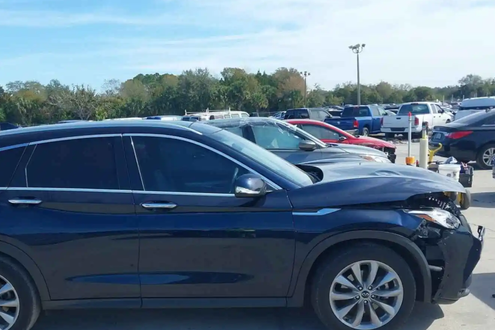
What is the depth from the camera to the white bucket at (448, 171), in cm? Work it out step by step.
Edges: (438, 169), (460, 169)
True size parallel to the image plane ≈ 38.5 cm
Apparent size = 460 - 438 = 22 px
Focal length ≈ 640 px
Distance = focal length · true size / apparent size = 640 · 38.5 / 22 = 1120.0 cm
